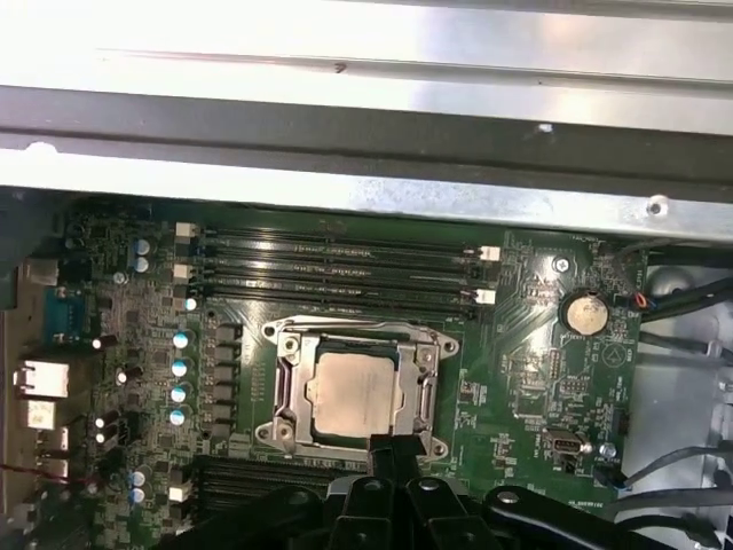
In the comparison between the cpu at <357, 395> and the spot at pixel <299, 159>, the closer to the camera is the spot at pixel <299, 159>.
Given the spot at pixel <370, 422> and the spot at pixel <321, 164>, the farther one from the lens is the spot at pixel <370, 422>.
Seen from the camera, the spot at pixel <645, 20> lies at a depth of 24.4 centimeters.
In camera coordinates, the spot at pixel <133, 221> has a depth of 24.1 centimeters.
